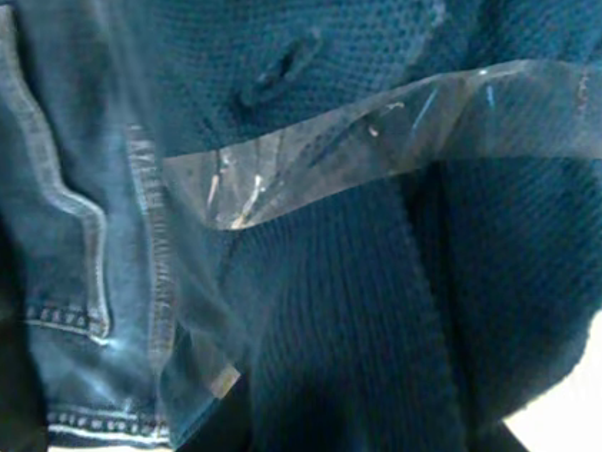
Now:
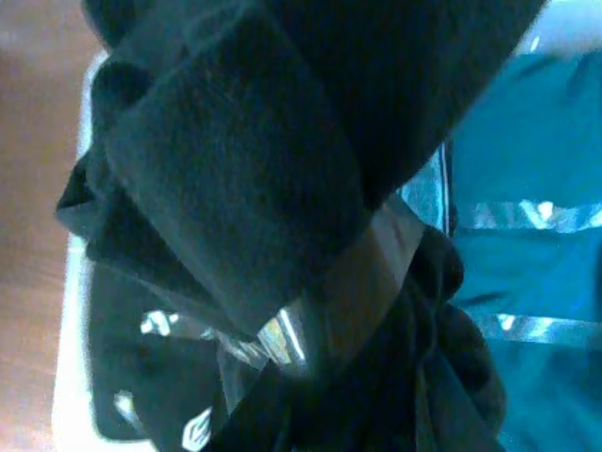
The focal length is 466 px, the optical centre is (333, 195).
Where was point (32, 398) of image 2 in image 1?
out of view
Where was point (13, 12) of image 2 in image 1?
out of view
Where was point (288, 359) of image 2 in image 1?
moved
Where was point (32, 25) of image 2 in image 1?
out of view
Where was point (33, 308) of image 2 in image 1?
out of view
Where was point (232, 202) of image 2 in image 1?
moved
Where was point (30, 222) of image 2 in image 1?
out of view
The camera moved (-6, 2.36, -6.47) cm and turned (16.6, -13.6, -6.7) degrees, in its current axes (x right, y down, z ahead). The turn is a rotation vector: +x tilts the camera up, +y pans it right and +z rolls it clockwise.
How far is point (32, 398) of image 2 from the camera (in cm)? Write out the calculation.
In image 1: out of view, so can't triangulate
Estimated depth ≈ 56.5 cm
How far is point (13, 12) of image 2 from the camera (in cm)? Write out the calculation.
In image 1: out of view, so can't triangulate
Estimated depth ≈ 66.1 cm
